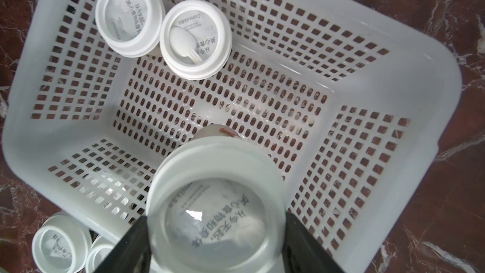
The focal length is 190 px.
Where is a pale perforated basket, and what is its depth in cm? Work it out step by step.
Position in the image: (413, 67)
Edges: (28, 33), (410, 197)
Apparent size = sqrt((410 - 28)**2 + (197 - 33)**2) = 416 px
Physical size ~ 35.7 cm
Distance from the camera = focal length * physical size / apparent size = 190 * 35.7 / 416 = 16.3 cm
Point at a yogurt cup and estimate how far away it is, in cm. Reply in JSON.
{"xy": [216, 175], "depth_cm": 8.2}
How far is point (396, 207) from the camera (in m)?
0.149
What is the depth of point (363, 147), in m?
0.182
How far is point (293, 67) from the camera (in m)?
0.244
